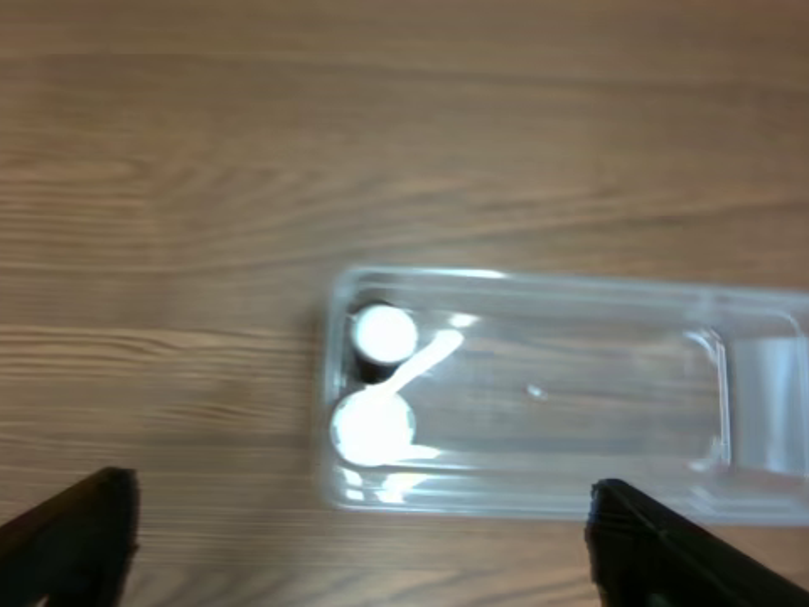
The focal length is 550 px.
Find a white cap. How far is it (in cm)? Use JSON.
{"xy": [383, 326], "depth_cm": 28.0}
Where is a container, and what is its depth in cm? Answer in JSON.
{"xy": [683, 388], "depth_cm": 41.3}
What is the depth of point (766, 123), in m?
0.453
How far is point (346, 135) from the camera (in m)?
0.417
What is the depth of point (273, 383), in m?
0.385
